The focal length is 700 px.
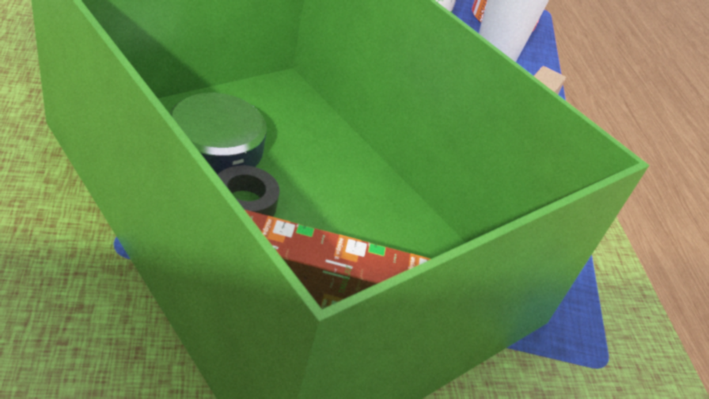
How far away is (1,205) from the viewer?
1.762ft

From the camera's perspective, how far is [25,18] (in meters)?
0.72

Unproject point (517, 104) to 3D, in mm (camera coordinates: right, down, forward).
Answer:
(120, -70, 515)

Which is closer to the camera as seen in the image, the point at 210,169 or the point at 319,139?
the point at 210,169

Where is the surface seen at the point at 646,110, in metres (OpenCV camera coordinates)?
(1.023, -0.312, 2.448)

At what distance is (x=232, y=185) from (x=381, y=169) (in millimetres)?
146

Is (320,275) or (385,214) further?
(385,214)

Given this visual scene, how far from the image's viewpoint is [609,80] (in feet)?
8.38

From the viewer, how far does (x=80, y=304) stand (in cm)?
48.8

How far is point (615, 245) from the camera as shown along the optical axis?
25.57 inches

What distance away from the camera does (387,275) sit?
0.50 m

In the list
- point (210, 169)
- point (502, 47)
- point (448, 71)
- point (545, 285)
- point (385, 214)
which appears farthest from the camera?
point (502, 47)

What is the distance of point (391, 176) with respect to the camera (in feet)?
2.13

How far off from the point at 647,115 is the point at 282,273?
237.1 centimetres

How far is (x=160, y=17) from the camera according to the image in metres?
0.61

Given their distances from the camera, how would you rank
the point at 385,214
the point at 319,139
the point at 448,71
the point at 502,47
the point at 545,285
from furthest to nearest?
the point at 502,47, the point at 319,139, the point at 385,214, the point at 448,71, the point at 545,285

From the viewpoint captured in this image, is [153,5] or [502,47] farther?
[502,47]

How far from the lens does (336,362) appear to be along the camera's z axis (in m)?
0.35

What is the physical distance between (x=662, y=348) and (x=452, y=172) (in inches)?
8.76

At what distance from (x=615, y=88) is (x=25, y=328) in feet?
7.90

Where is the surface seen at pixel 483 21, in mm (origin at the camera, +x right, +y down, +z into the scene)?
(146, -201, 788)

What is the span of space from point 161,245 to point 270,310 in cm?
13.8

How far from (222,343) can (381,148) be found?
0.30 m
